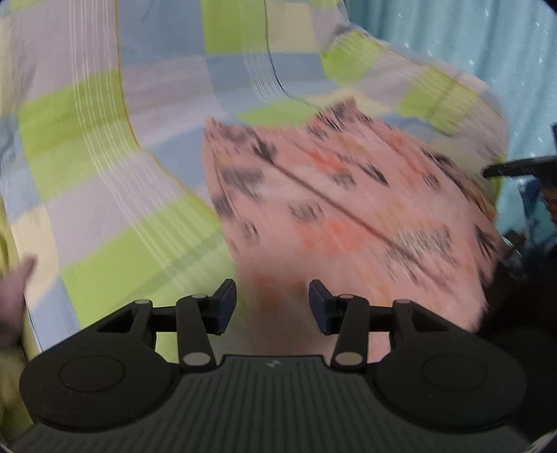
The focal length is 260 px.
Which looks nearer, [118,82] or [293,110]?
[118,82]

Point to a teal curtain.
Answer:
(469, 38)

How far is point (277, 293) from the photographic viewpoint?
0.670 feet

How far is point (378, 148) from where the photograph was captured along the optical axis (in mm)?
381

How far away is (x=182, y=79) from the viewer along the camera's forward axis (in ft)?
1.172

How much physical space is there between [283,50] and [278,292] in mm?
558

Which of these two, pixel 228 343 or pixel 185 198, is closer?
pixel 228 343

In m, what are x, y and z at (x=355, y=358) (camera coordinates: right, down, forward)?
(0.023, 0.037, 0.063)

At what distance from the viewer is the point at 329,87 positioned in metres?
0.604

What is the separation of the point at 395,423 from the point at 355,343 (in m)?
0.032

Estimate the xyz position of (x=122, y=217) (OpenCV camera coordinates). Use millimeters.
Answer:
(-171, -7, 260)

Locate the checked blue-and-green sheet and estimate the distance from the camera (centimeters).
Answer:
(104, 167), 30.2 centimeters

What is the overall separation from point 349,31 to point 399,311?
806 millimetres

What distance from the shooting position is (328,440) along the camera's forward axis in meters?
0.037

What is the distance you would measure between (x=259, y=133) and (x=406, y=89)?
1.477 ft

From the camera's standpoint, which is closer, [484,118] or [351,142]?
[351,142]

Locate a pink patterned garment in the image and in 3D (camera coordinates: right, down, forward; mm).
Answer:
(341, 216), at (71, -8, 266)

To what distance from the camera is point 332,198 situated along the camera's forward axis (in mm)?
286

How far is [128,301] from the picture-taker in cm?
19.4

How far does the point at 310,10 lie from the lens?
1.695 ft
